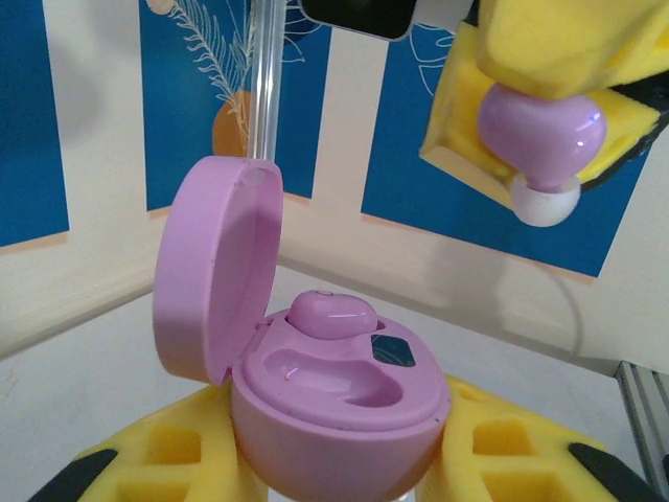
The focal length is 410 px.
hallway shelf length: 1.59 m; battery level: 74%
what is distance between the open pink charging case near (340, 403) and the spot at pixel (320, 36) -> 79.9cm.
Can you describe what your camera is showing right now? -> An open pink charging case with one earbud inside is held between yellow gripper fingers, while another yellow gripper at the upper right holds a second earbud, with blue panels on the pale wall behind.
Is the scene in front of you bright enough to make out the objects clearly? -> Yes, the scene is well lit and the objects are easy to make out.
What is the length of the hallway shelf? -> The hallway shelf is 1.59 m long.
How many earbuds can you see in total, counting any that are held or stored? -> There are two earbuds in view.
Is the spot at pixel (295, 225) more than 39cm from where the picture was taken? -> Yes.
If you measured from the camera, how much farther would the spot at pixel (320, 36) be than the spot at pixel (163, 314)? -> 68.4cm.
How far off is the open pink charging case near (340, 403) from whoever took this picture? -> 6.2cm.
